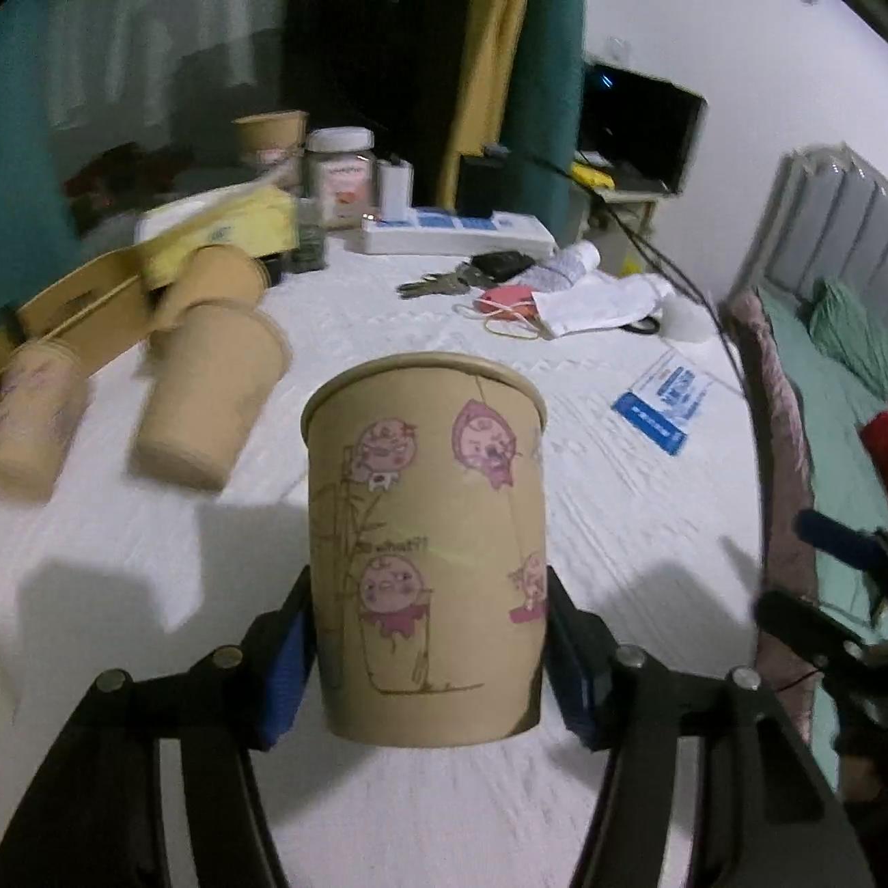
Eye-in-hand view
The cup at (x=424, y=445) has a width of 5 cm.
